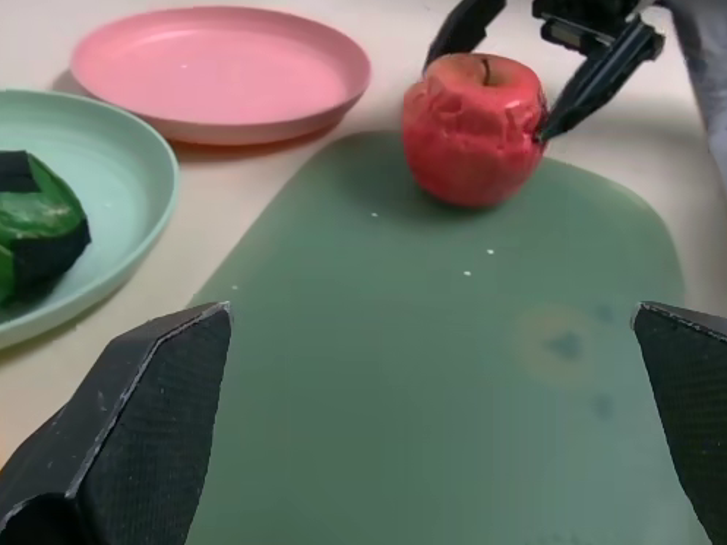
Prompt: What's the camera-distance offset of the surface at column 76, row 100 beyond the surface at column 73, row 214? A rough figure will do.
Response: 4 in.

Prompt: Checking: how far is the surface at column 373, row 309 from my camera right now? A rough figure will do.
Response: 10 in.

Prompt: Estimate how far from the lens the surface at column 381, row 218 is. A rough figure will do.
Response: 12 in.

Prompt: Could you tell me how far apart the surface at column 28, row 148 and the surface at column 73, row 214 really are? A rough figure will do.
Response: 4 in.

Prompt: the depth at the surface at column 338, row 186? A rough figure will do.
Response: 12 in.

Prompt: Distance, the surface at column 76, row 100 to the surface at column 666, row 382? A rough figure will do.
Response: 13 in.

